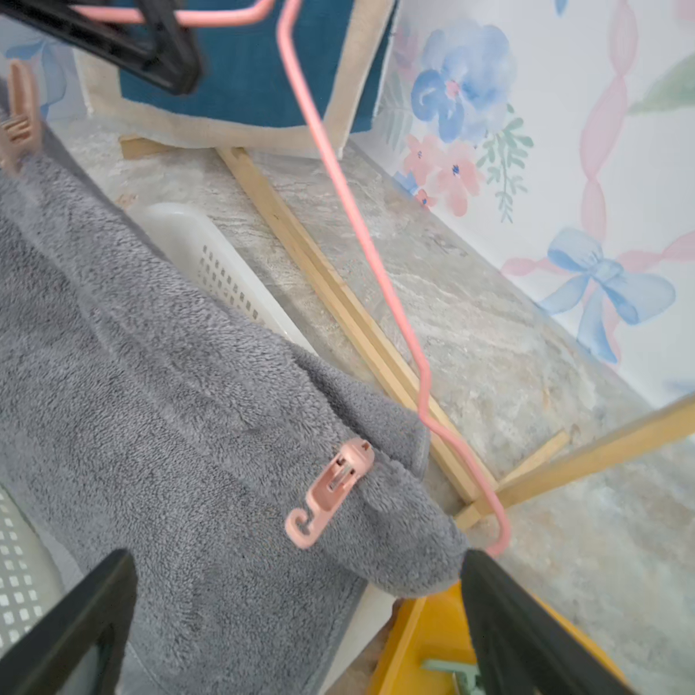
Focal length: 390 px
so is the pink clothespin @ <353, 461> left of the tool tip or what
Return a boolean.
false
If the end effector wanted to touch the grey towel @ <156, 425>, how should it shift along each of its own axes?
9.1 centimeters to the left, 5.7 centimeters down and 12.9 centimeters forward
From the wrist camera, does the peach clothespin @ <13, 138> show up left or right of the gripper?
left
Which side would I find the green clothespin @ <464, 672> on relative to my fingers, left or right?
right
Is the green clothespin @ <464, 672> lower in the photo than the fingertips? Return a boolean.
true
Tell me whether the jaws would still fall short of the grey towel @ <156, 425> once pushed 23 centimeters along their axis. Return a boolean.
false
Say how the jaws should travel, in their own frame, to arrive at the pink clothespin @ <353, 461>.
2.0 centimeters to the right, 2.7 centimeters down and 6.6 centimeters forward
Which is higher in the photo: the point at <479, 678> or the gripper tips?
the gripper tips
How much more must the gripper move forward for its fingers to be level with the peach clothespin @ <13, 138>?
14.6 centimeters
